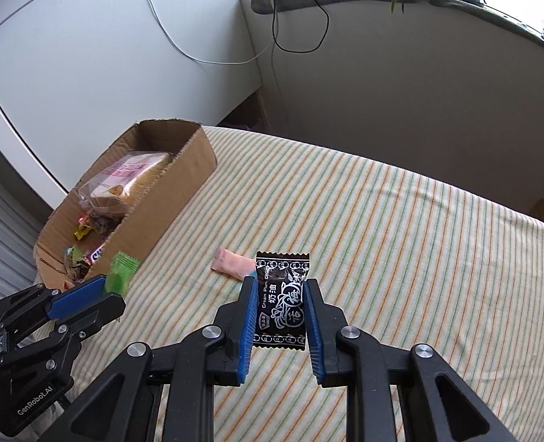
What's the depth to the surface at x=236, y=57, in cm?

57cm

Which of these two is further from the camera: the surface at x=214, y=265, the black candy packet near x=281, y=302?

the surface at x=214, y=265

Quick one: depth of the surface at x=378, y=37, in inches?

16in

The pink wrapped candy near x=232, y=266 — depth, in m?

0.22m

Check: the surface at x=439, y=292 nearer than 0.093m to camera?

no

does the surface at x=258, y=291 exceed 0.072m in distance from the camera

yes

